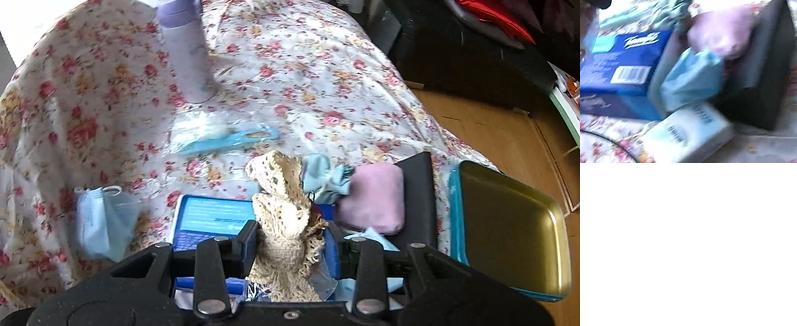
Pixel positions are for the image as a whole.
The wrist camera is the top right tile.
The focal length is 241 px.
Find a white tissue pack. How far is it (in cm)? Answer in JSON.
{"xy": [689, 137], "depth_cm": 21.1}
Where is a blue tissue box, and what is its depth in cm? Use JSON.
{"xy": [608, 73], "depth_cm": 23.1}
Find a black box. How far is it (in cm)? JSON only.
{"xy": [763, 69], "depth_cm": 20.2}
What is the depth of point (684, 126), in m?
0.22
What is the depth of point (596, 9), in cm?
15.6
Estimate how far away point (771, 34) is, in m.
0.22
